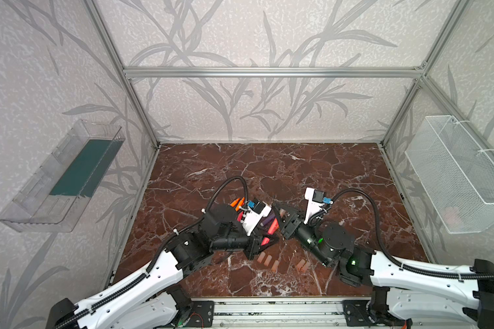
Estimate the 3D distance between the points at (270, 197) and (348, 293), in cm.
44.3
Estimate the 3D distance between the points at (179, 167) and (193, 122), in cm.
23.4
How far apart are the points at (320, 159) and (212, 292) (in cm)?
73.9
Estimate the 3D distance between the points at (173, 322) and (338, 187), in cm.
78.8
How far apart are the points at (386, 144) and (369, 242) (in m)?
0.586
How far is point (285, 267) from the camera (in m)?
0.850
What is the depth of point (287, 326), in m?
0.739
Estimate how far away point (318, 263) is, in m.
0.854
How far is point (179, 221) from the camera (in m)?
0.962
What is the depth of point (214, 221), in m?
0.533
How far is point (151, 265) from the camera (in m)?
0.485
